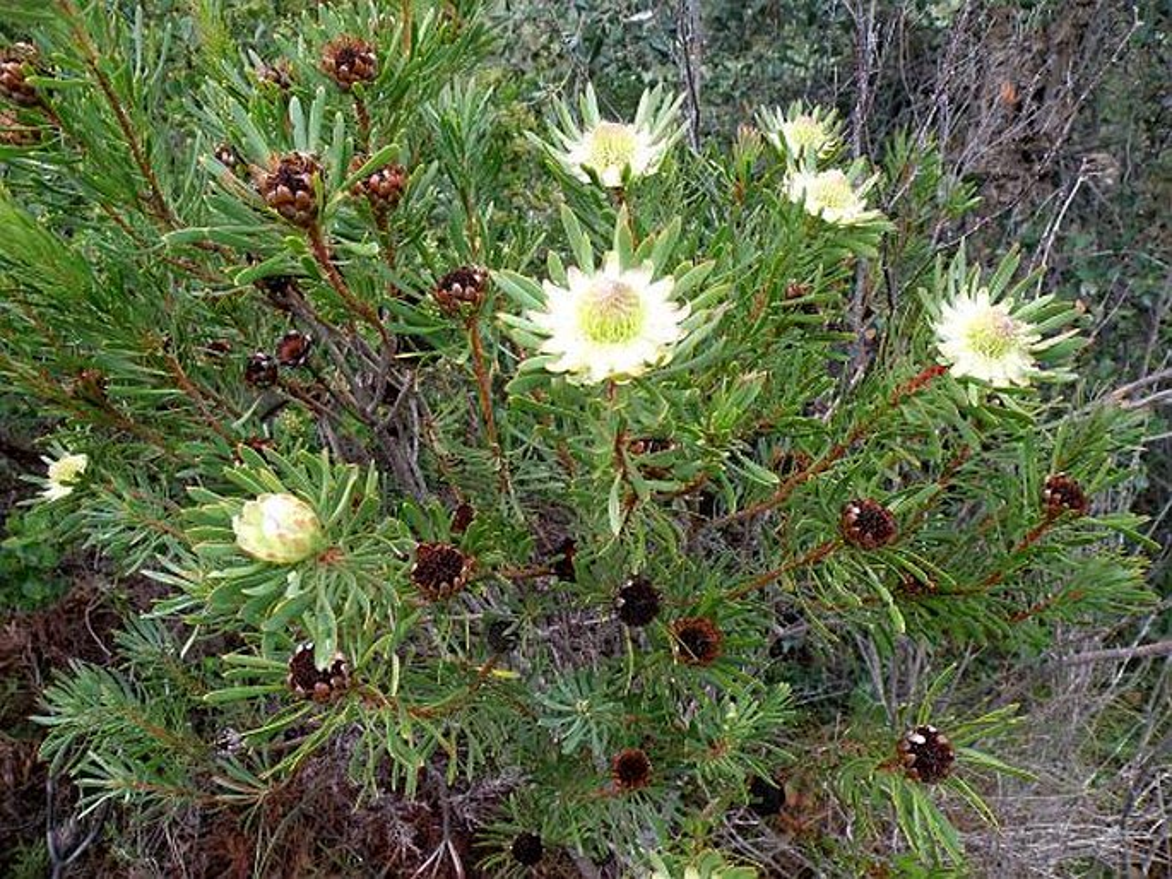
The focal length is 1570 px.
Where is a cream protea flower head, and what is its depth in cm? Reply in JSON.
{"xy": [608, 308], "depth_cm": 43.0}
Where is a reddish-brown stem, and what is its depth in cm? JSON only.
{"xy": [834, 450], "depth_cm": 52.1}
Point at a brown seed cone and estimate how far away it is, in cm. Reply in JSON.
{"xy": [293, 188], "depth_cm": 42.7}
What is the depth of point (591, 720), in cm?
56.0
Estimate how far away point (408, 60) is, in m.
0.497
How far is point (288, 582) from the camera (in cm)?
43.5
